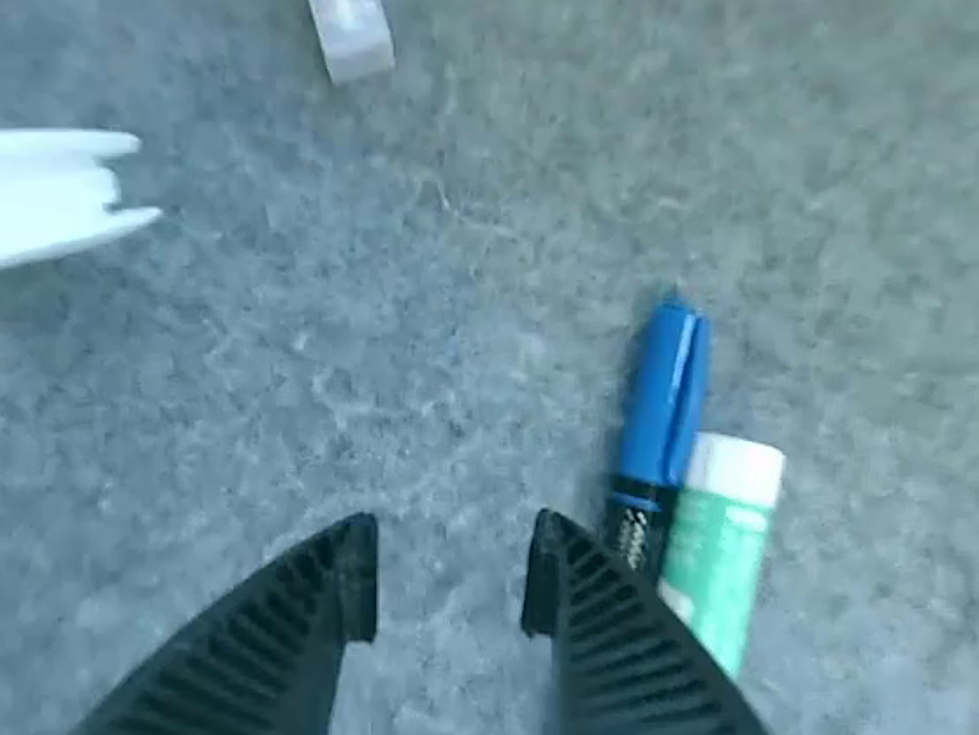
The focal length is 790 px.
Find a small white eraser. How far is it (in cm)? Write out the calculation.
Location: (348, 16)
Edges: (315, 25), (381, 6)
Size in pixels = sqrt((381 - 315)^2 + (25 - 6)^2) = 69 px
Physical size ≈ 1.6 cm
Depth = focal length * physical size / size in pixels = 790 * 1.6 / 69 = 18.3 cm
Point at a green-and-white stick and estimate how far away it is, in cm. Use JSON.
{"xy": [725, 533], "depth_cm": 16.8}
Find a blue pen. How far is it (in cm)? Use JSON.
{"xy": [661, 412], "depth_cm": 17.3}
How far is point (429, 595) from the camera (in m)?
0.18
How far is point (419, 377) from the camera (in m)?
0.18
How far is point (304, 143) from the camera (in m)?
0.19
